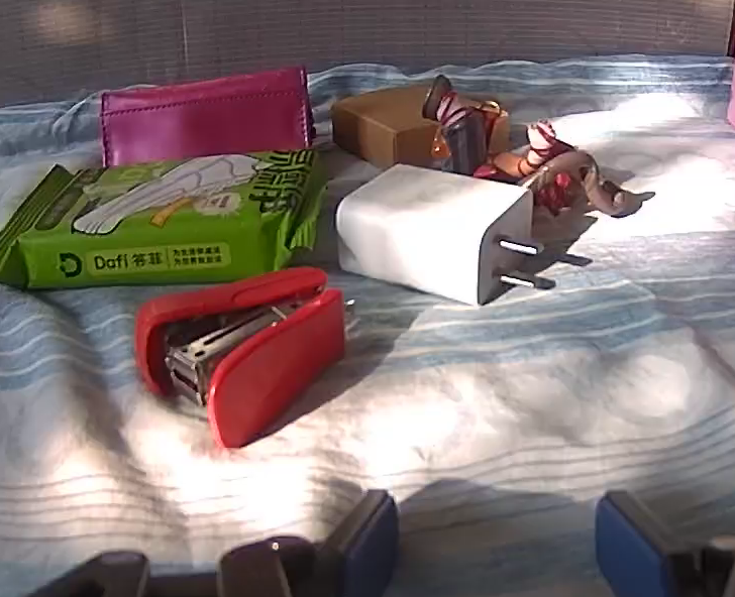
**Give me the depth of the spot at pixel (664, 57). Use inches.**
17.1

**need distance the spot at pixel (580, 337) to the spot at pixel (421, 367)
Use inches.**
2.0

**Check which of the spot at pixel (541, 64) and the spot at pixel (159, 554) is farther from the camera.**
spot at pixel (541, 64)

